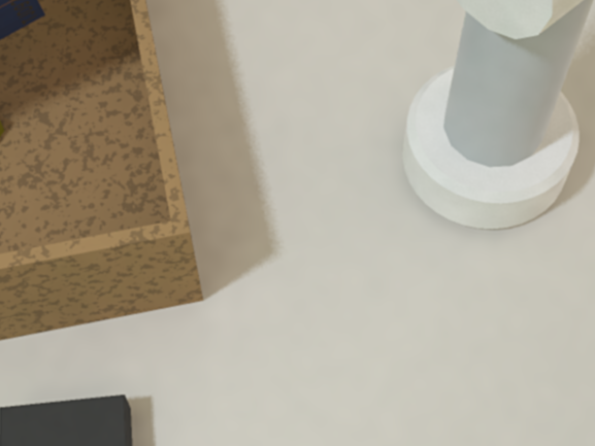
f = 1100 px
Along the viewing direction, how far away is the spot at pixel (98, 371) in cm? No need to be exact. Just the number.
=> 53
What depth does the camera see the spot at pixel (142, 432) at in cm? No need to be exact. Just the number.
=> 52
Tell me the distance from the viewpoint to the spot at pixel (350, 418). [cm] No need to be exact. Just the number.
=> 52
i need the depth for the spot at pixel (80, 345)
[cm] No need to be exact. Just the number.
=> 54
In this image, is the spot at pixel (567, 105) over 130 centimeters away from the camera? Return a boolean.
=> false
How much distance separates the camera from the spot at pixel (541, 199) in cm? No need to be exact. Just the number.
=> 55
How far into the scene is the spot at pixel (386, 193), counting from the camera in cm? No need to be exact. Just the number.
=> 58
